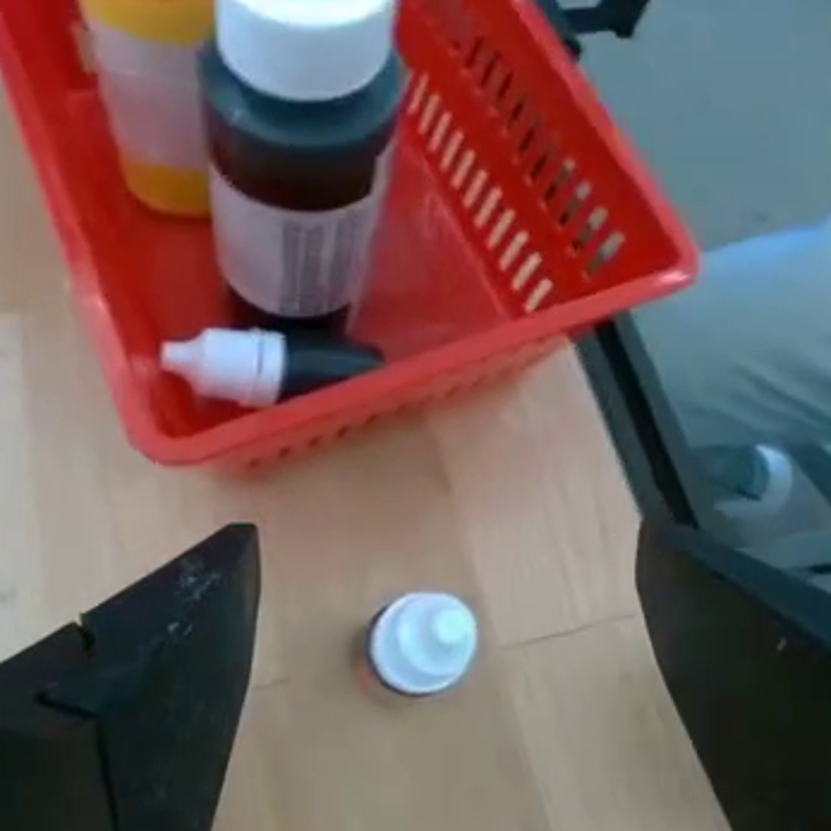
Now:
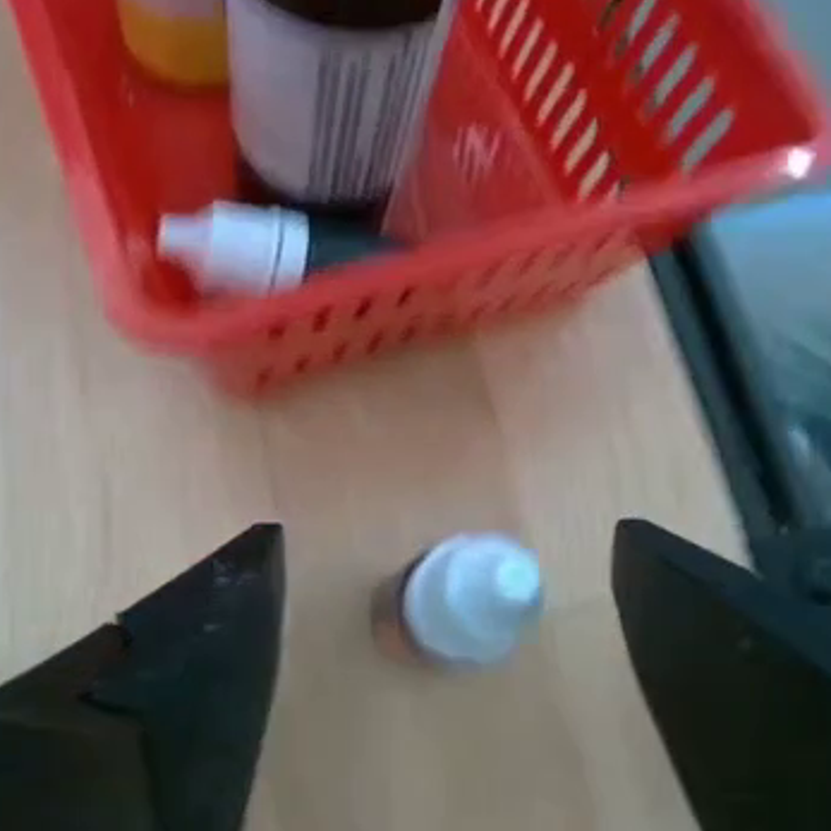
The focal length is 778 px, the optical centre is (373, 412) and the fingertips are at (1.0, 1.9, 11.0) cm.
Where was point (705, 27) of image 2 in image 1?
[597, 166]
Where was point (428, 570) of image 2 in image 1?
[386, 623]
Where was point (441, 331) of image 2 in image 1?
[399, 413]
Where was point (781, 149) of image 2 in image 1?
[657, 274]
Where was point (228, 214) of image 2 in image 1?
[217, 338]
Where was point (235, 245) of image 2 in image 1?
[224, 361]
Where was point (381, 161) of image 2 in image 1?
[340, 286]
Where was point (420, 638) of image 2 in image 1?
[384, 674]
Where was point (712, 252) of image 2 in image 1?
[630, 331]
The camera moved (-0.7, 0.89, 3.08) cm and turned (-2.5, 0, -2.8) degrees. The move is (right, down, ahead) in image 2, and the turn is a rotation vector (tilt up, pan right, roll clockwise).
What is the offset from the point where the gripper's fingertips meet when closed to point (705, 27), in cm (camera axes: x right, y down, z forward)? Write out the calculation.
Match in image 1: (597, 166)
Lens distortion: small
With the camera's turn undone = (597, 166) rotated by (2.5, 0, 2.8) degrees = (613, 140)
Disparity in y = 140 - 27 = 113 px
Pixels from centre = 140 - 412 = -272 px
Depth = (focal length × move down - pixels from centre × move ahead) / disparity = (778 × 0.89 - (-272) × 3.08) / 113 = (692.42 - (-837.76)) / 113 = 1530.18 / 113 = 13.5 cm
Right of the camera = (x - centre x) × depth / focal length = (705 - 373) × 13.5 / 778 = 5.8 cm
Down from the camera = (y - centre y) × depth / focal length = (27 - 412) × 13.5 / 778 = -6.7 cm
From the fingertips = (right, down, depth) - fingertips = (5.8, -6.7, 13.5) - (1.0, 1.9, 11.0) = (4.8, -8.6, 2.5) cm
Is that point where the fingertips would close? no
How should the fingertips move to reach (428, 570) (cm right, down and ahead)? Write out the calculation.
Match in image 1: (386, 623)
Lens distortion: small
With the camera's turn undone = (386, 623) rotated by (2.5, 0, 2.8) degrees = (376, 587)
Disparity in x = 376 - 428 = -52 px
Pixels from centre = 376 - 373 = 3 px
Depth = (focal length × move right - pixels from centre × move ahead) / disparity = (778 × (-0.7) - 3 × 3.08) / (-52) = (-544.6 - 9.24) / (-52) = -553.84 / (-52) = 10.7 cm
Right of the camera = (x - centre x) × depth / focal length = (428 - 373) × 10.7 / 778 = 0.8 cm
Down from the camera = (y - centre y) × depth / focal length = (570 - 412) × 10.7 / 778 = 2.2 cm
From the fingertips = (right, down, depth) - fingertips = (0.8, 2.2, 10.7) - (1.0, 1.9, 11.0) = (-0.2, 0.3, -0.3) cm
Is that point where the fingertips would close? yes
